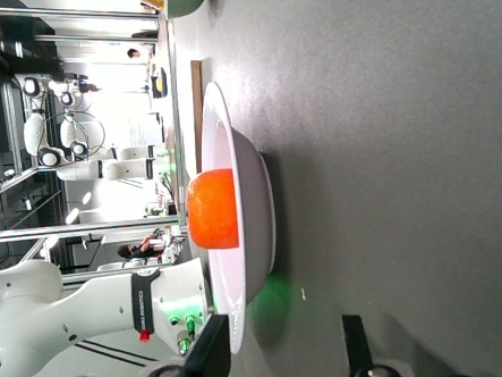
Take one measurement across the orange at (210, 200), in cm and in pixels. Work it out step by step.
Actual size: about 6.0 cm
Edges: (209, 171), (214, 248)
Apparent size = sqrt((214 - 209)^2 + (248 - 171)^2) = 77 px
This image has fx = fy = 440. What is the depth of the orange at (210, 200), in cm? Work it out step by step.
Distance from the camera = focal length * actual size / apparent size = 440 * 6.0 / 77 = 34.3 cm
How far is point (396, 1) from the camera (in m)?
0.148
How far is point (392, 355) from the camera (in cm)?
16.8
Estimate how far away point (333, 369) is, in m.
0.230
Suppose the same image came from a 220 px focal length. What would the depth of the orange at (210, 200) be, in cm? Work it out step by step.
Distance from the camera = focal length * actual size / apparent size = 220 * 6.0 / 77 = 17.1 cm
